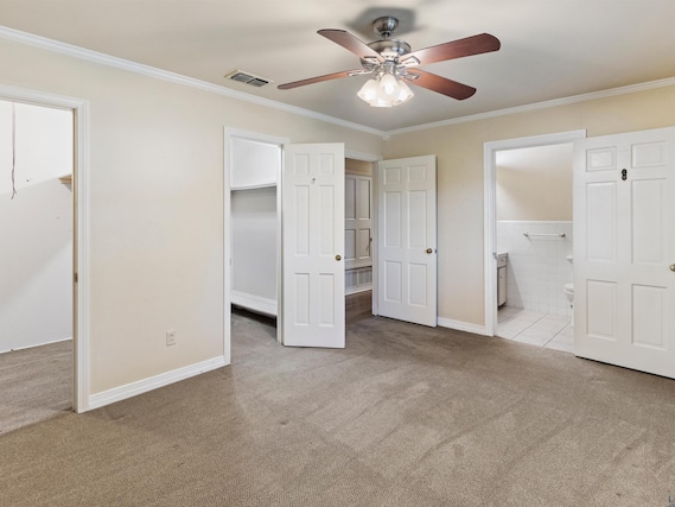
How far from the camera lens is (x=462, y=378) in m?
3.12

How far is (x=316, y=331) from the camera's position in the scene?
154 inches

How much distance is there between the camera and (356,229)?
22.4 feet

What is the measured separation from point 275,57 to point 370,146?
2.37 m

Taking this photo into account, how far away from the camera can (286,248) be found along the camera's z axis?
12.8 ft

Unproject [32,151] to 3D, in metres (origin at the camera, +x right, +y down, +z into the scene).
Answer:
(-3.10, -1.04, 3.91)

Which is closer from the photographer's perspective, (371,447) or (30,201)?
(371,447)

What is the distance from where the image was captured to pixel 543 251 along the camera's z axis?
532cm

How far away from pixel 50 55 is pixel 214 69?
3.33 feet

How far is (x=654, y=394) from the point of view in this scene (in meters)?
2.78

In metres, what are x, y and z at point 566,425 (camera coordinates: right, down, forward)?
(1.45, 1.09, 2.39)

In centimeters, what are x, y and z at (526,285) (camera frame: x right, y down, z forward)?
(271, 46, 544)

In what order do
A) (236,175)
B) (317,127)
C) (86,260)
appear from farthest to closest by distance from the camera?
(236,175) → (317,127) → (86,260)

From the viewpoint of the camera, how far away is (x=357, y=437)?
90.0 inches

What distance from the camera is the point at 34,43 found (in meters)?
2.40

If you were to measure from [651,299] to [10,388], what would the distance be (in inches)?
204

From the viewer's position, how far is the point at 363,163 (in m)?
6.95

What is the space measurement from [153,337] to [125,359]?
241 mm

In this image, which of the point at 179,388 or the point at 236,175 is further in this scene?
the point at 236,175

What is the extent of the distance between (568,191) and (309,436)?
15.5 feet

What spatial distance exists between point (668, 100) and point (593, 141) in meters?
0.58

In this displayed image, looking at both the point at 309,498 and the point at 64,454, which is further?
the point at 64,454

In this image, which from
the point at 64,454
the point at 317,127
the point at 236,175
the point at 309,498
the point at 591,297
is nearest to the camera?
the point at 309,498
